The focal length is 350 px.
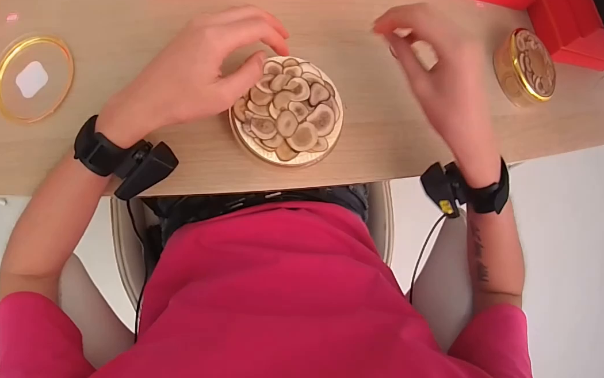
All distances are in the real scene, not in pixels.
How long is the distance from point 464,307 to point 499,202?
17.9cm

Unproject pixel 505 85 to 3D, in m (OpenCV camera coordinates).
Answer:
(0.327, -0.139, 0.469)

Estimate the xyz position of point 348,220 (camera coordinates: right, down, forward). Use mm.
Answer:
(65, 43, 483)

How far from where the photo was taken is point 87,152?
0.259m

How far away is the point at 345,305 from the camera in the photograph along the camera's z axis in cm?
34.4

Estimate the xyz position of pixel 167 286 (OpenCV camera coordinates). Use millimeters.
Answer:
(-149, 117, 381)

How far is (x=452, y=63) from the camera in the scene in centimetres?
26.0

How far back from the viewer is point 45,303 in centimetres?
27.2

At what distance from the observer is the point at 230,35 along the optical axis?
25.8 cm

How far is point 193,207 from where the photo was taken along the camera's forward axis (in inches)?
19.88

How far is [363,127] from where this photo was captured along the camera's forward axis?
0.415 metres

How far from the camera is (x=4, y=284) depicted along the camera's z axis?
268 millimetres

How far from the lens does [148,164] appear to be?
30.0 centimetres
